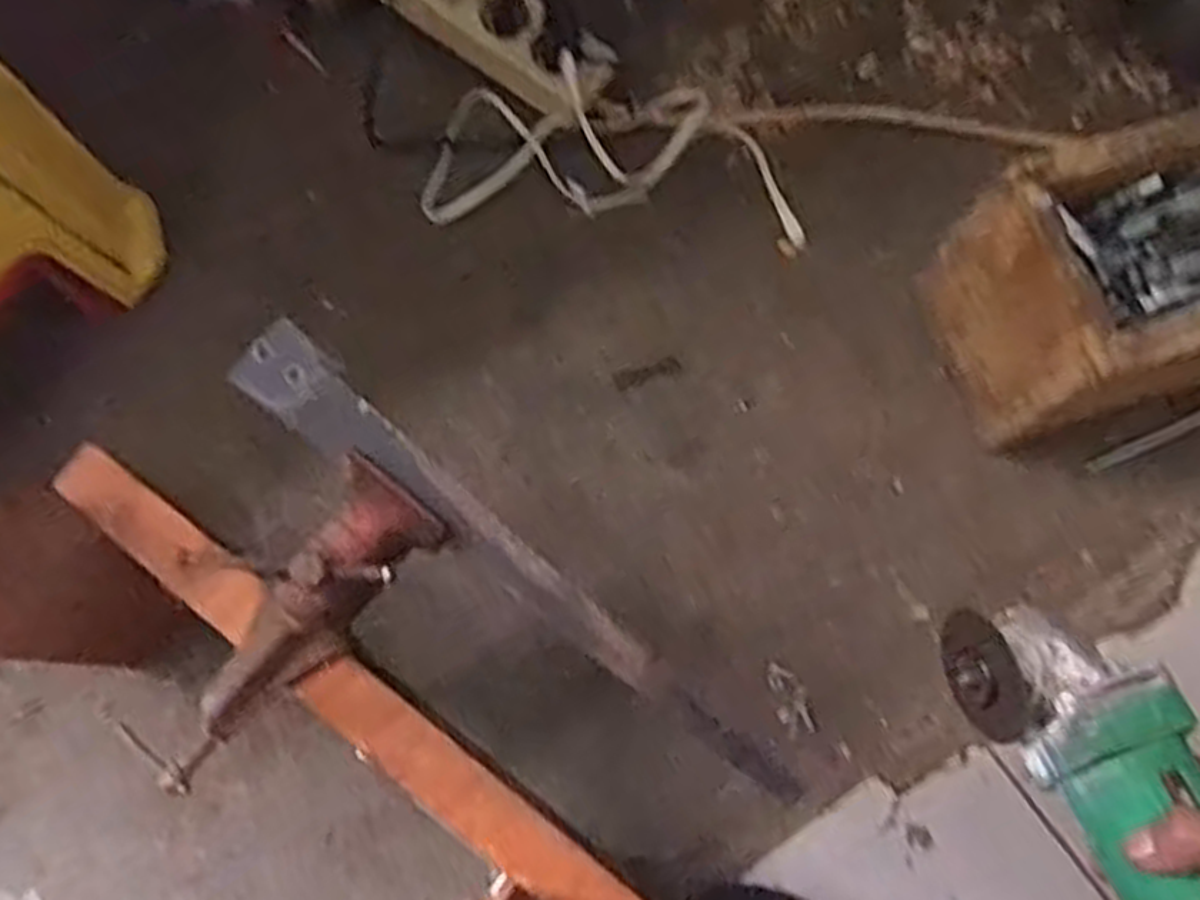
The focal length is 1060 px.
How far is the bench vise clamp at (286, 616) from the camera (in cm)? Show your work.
Edges: (408, 490), (152, 763)
True size ~ 17.6 cm
Size in pixels = sqrt((408 - 152)**2 + (763 - 490)**2) = 374 px
Distance from the camera = focal length * true size / size in pixels = 1060 * 17.6 / 374 = 49.9 cm
